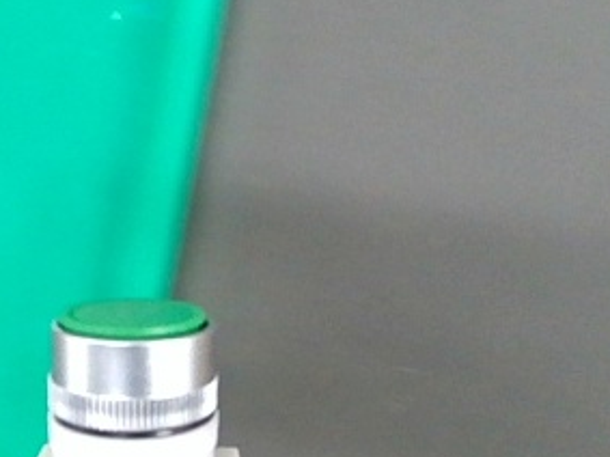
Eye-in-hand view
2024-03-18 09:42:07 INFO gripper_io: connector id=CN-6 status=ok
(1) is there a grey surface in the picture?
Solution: yes, a grey surface fills much of the picture.
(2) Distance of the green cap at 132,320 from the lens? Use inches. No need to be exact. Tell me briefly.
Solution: 5 inches from the camera.
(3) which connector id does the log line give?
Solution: the connector id is CN-6.
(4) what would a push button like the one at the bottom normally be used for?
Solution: it's normally pressed to start or trigger something.
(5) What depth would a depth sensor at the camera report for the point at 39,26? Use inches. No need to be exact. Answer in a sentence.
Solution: It's 15 inches away.
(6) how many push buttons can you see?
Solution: just one
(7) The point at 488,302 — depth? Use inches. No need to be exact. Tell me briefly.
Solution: 18 inches from the camera.
